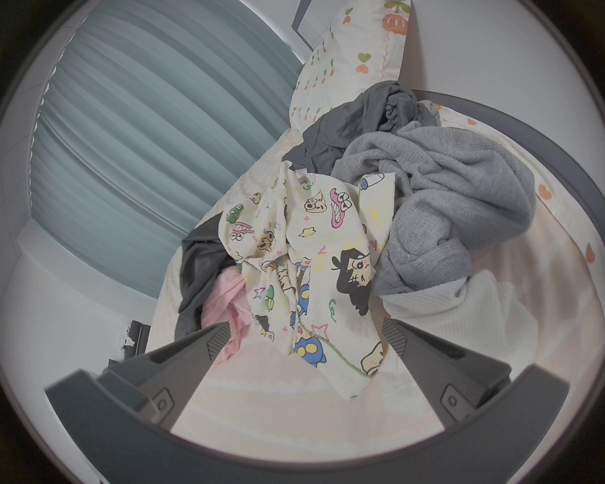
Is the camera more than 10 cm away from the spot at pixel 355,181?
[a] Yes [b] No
a

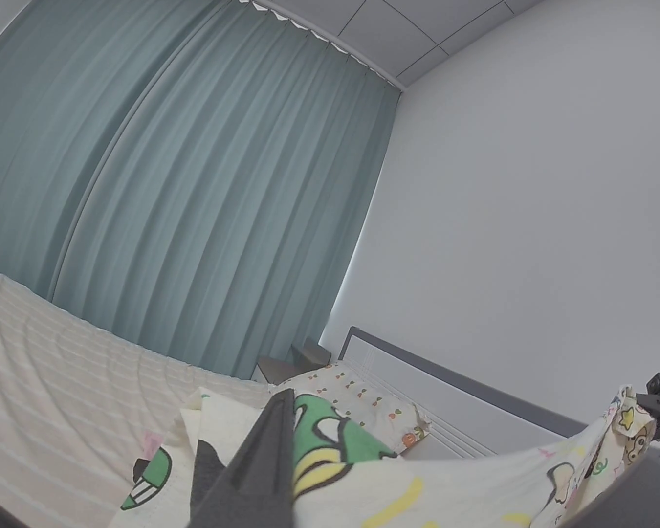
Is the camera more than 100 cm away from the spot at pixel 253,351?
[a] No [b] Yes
b

